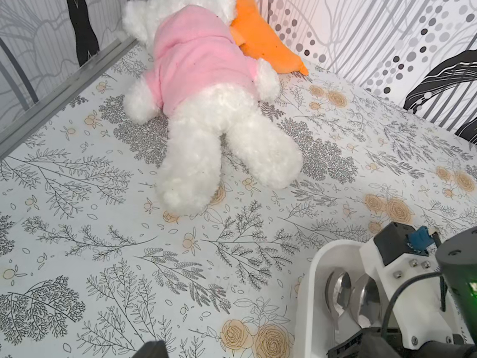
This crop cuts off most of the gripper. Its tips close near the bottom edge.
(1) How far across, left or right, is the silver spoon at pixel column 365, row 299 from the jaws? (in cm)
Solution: 11.7 cm right.
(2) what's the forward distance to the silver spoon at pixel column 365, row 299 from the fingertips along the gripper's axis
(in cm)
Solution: 16.8 cm.
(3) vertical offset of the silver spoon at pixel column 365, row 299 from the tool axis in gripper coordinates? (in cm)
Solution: 15.6 cm down.
